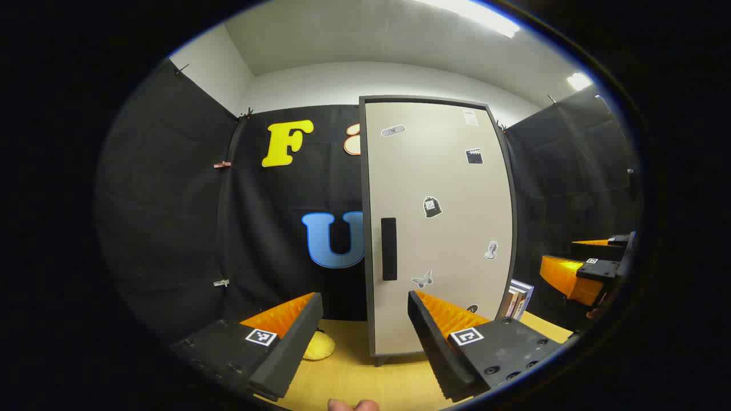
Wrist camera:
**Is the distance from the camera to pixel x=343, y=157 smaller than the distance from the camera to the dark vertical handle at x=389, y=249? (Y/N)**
N

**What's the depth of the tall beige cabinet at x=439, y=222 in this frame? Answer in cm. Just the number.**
35.6

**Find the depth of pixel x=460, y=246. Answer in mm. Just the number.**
345

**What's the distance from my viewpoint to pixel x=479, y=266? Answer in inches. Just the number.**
13.2

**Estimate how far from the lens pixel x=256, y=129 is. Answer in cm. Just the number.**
84.7

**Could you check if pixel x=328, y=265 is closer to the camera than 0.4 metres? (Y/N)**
N

